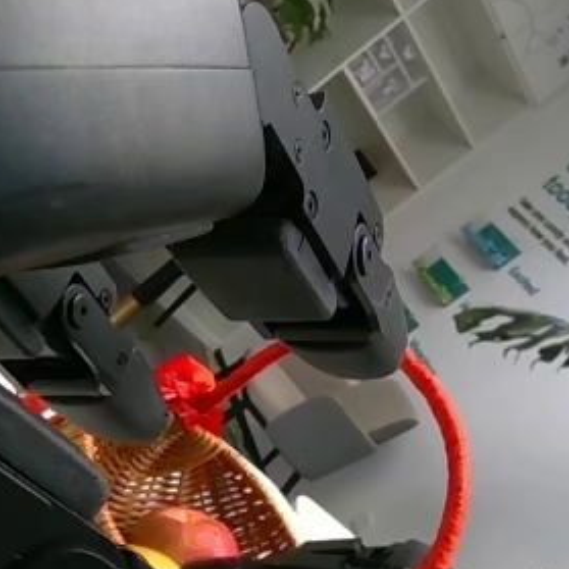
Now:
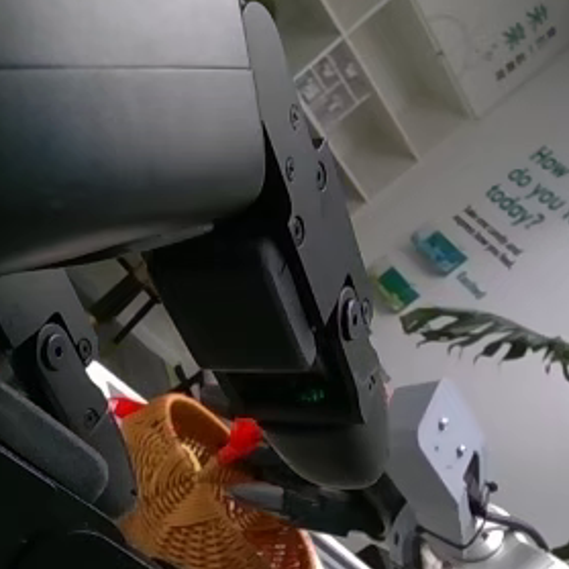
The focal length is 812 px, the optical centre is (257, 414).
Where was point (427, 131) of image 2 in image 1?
[484, 118]
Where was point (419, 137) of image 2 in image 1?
[475, 124]
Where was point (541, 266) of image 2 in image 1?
out of view
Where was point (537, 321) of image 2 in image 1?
out of view
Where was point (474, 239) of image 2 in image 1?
[528, 233]
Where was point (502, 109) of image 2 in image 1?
[565, 96]
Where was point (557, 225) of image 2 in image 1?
out of view
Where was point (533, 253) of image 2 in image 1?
out of view
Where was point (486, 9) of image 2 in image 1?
out of view
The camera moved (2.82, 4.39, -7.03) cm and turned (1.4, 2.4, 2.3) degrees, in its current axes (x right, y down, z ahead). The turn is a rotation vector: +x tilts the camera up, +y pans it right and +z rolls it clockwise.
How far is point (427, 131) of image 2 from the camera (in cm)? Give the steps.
Same point in image 1: (484, 118)
Lens distortion: small
Corrected for the turn = (484, 118) rotated by (-1.4, -2.4, -2.3) degrees = (435, 135)
Disparity in x = 435 - 427 = 8 px, too small to triangulate
Depth ≈ 421.9 cm
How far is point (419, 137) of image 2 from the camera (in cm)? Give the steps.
Same point in image 1: (475, 124)
Lens distortion: small
Corrected for the turn = (475, 124) rotated by (-1.4, -2.4, -2.3) degrees = (426, 141)
Disparity in x = 426 - 419 = 7 px, too small to triangulate
Depth ≈ 423.4 cm
